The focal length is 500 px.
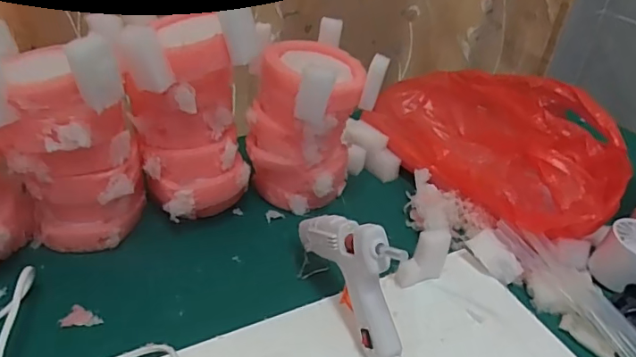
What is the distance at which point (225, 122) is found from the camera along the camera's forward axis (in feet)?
1.645

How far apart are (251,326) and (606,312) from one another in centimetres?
30.2

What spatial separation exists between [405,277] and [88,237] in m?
0.296

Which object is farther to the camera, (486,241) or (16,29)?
(16,29)

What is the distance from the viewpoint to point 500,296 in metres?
0.464

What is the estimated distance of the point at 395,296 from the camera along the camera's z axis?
0.453 m

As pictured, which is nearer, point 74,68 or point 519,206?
point 74,68

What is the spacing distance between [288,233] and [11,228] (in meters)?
0.254

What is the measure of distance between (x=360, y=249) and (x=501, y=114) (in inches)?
12.16

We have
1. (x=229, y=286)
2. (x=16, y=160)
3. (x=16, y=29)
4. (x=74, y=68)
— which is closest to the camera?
(x=74, y=68)

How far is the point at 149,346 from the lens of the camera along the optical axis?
391 mm

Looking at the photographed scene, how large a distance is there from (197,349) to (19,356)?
132 millimetres

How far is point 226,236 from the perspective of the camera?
0.515 m

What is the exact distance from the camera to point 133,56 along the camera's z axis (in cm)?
40.8

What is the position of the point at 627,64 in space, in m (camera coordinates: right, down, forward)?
(0.674, -0.248, 1.093)

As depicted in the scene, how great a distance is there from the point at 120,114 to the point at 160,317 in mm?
184

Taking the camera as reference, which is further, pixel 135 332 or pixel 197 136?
pixel 197 136

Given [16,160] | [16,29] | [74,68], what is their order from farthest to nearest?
[16,29] → [16,160] → [74,68]

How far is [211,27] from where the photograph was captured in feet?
1.373

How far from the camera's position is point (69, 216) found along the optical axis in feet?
1.548

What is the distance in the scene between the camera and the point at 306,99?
0.449 m

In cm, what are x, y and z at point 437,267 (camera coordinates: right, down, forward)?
(10.7, 8.0, 45.2)

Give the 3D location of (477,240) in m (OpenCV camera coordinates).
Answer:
(0.155, 0.060, 0.487)
